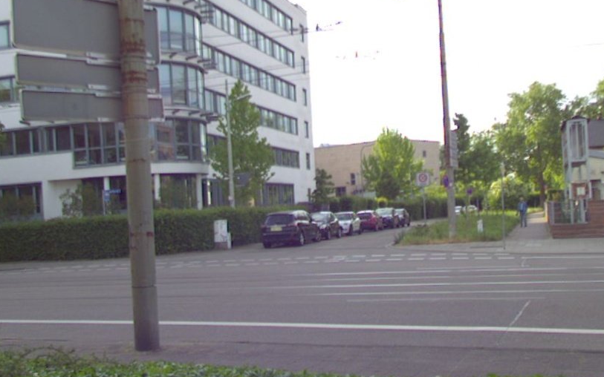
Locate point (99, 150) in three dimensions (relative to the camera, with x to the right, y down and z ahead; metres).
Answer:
(-11.36, -2.09, 41.50)

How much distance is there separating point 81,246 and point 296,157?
39.7 m

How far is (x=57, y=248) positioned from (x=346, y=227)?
17656mm

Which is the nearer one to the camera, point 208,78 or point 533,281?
point 533,281

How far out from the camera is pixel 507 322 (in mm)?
10714

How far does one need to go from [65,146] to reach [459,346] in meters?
37.2

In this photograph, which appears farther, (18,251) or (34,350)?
(18,251)

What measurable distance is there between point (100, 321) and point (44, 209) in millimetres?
31309

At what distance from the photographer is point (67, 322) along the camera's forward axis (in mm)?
13303

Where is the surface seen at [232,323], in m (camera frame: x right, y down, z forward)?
(-1.15, 2.16, 12.10)

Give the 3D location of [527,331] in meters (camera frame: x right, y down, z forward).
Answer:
(3.04, 1.88, 9.95)

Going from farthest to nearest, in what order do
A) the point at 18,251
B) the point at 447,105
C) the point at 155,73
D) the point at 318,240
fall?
the point at 318,240
the point at 18,251
the point at 447,105
the point at 155,73

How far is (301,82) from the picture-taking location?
73042 millimetres

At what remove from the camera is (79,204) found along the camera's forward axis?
39.1 meters

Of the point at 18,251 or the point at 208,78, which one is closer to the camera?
the point at 18,251

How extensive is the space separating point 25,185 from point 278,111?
27.5 metres

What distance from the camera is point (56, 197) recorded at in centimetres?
4317

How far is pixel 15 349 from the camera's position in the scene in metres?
10.3

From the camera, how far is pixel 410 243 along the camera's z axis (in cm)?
3073

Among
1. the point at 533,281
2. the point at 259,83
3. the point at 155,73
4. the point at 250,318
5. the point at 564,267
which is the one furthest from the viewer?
the point at 259,83

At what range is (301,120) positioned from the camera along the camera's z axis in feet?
237

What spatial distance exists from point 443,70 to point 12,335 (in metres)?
22.5

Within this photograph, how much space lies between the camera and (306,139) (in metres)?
73.8
